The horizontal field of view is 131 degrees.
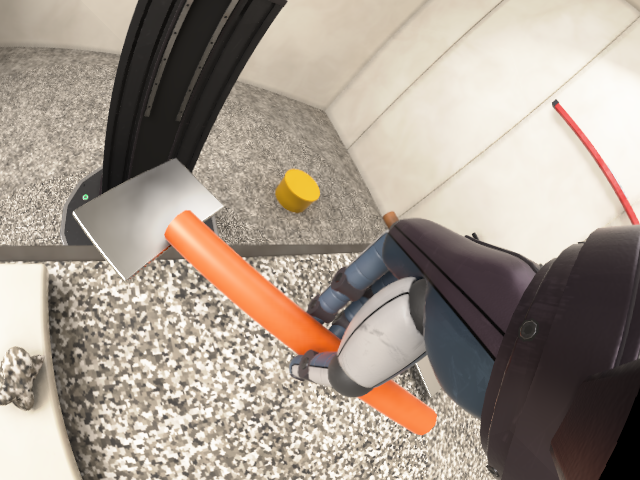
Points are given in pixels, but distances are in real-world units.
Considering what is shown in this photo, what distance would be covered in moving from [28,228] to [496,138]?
94.06 inches

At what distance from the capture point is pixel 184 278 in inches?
8.00

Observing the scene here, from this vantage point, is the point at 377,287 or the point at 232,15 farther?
the point at 232,15

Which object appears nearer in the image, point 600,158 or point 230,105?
point 600,158

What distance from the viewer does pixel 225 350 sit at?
0.193 metres

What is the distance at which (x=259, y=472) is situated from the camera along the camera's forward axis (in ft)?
0.497

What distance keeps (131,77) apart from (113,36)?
5.328 ft

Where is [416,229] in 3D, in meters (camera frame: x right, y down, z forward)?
(0.034, -0.004, 0.096)

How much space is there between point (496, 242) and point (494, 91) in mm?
991

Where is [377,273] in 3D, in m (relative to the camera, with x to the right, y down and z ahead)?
(0.026, 0.015, 0.125)

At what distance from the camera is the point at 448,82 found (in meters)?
1.650

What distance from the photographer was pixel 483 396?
45 mm

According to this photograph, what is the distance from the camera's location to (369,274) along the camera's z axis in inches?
4.94

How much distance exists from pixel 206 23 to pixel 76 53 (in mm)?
1767

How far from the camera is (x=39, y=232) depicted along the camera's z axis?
2.129 feet

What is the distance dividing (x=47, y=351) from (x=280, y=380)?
173mm

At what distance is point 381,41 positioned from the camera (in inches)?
78.68

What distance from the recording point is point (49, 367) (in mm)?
96

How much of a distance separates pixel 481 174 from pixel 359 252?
5.204 ft

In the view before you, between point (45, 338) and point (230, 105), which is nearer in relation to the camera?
point (45, 338)

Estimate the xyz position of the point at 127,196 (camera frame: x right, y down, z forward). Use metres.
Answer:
(-0.106, -0.024, 0.128)

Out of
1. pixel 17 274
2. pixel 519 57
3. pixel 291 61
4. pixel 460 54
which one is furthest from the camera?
pixel 291 61

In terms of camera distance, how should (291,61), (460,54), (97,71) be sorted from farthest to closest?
(291,61) > (460,54) > (97,71)
